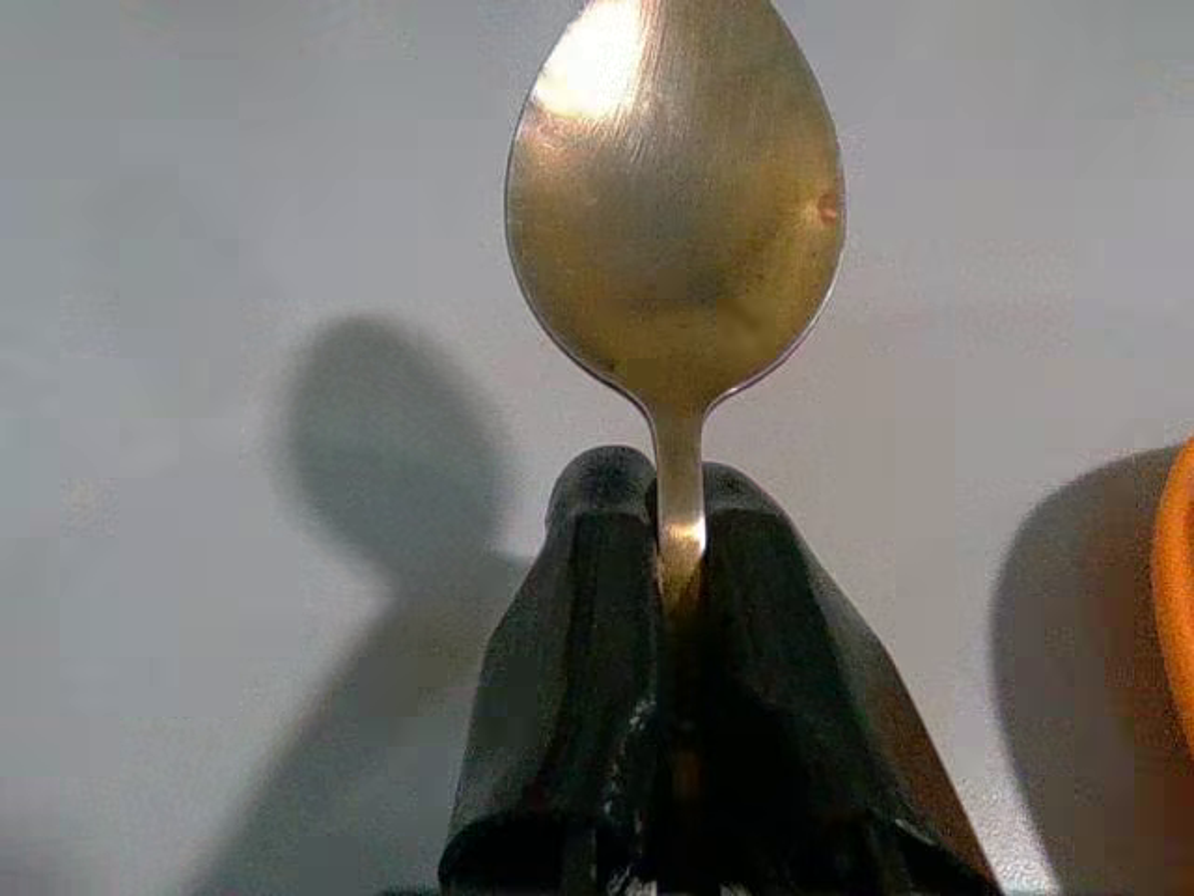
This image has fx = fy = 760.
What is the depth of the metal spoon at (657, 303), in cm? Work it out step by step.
True span ≈ 3.9 cm
Endpoints: (528, 303), (823, 303)
Span in the image = 823 − 528 = 295 px
Depth = focal length × true span / span in the image = 760 × 3.9 / 295 = 10.0 cm
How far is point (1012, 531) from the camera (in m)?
0.124
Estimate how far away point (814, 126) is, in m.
0.099
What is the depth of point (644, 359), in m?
0.098
